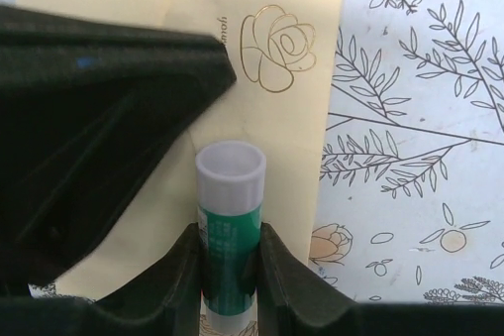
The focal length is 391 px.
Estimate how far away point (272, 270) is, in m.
0.100
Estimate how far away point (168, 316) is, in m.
0.069
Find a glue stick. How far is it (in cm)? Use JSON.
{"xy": [231, 203], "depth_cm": 10.4}
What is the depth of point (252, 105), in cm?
13.6
